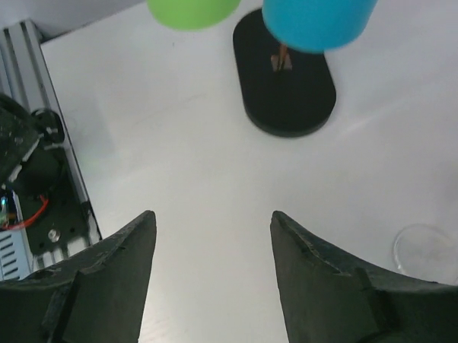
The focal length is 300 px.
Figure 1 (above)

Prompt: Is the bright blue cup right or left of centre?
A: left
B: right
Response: B

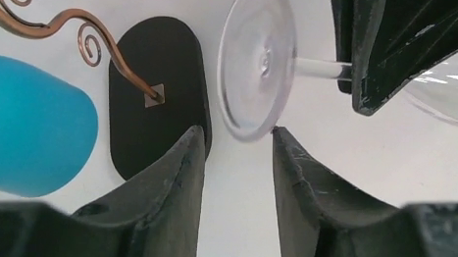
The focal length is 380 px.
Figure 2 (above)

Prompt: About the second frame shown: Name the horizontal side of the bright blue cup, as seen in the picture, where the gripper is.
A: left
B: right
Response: B

